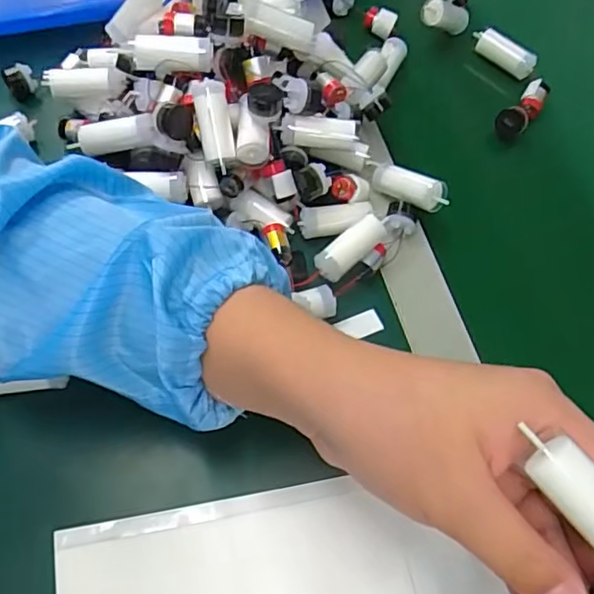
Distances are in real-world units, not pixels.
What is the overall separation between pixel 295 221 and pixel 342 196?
0.127ft

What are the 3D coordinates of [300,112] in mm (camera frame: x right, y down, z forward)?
(2, -119, 383)

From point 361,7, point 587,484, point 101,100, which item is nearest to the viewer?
point 587,484

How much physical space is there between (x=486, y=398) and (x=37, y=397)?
255mm

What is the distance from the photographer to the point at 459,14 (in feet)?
1.670

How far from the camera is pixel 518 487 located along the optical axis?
0.243 m

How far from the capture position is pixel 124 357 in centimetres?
27.8

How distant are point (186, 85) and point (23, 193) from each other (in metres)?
0.151

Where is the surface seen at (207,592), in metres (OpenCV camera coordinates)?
(-0.047, 0.154, 0.309)

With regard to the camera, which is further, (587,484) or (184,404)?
(184,404)

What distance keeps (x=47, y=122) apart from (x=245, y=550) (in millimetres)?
319

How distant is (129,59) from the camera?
1.281ft

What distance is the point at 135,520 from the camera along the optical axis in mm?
316

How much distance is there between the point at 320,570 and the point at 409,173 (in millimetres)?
258

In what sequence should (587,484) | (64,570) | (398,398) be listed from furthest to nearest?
(64,570), (398,398), (587,484)

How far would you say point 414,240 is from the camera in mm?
416

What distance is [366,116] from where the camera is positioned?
0.423 metres

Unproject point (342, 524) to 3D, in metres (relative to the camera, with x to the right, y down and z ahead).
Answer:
(0.025, 0.125, 0.324)

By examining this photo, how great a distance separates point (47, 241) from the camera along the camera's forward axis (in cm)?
27.8

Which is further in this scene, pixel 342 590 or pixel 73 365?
pixel 342 590

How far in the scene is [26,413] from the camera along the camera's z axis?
34.3 cm

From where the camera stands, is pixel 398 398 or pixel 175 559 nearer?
pixel 398 398

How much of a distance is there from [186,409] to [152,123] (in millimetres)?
200
